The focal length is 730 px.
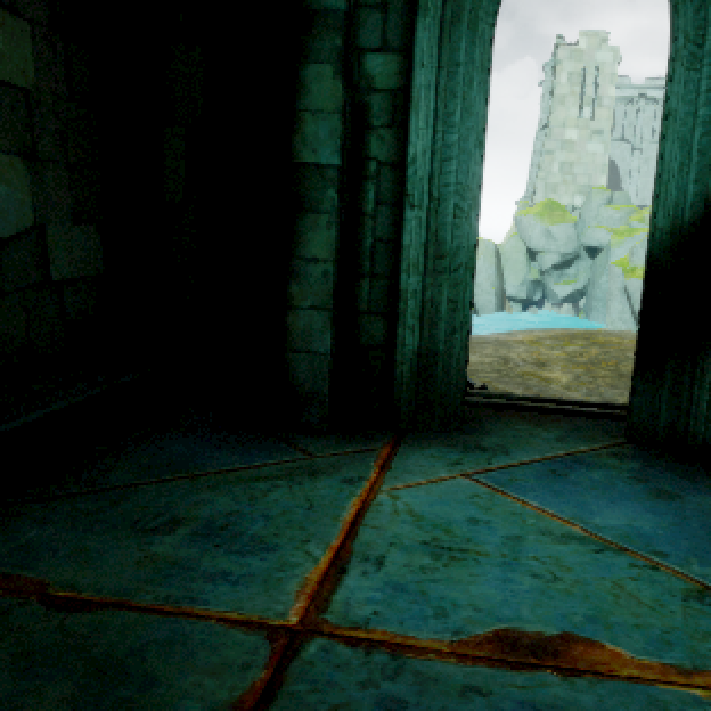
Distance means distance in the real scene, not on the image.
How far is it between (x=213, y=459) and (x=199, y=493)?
588mm

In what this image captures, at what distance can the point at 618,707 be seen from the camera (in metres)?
2.50

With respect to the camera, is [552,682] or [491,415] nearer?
[552,682]

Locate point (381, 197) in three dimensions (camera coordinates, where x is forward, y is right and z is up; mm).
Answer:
(5315, 205, 1158)

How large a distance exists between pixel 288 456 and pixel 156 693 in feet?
8.07

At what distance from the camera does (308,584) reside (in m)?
3.28

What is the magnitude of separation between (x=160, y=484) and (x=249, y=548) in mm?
1003

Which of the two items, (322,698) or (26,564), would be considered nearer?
(322,698)

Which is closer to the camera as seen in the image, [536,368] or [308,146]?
[308,146]

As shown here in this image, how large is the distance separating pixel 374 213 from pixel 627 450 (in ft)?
8.53

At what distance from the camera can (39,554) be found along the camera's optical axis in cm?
349

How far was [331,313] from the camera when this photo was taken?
541 centimetres

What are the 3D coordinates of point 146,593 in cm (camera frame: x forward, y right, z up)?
(318, -87, -101)

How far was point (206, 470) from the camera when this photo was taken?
463 centimetres

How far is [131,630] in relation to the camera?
9.55 ft

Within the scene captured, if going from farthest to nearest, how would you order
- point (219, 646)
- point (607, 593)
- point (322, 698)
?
point (607, 593) > point (219, 646) > point (322, 698)

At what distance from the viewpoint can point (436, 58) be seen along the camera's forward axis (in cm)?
510

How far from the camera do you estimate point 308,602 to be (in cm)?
313

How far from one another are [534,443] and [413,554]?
2.17m

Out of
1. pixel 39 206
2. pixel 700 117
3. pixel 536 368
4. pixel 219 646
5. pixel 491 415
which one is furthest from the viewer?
pixel 536 368

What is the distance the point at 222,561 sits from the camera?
347cm

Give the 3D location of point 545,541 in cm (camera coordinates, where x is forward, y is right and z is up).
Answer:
(379, 101, -98)

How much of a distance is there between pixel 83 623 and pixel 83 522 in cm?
96
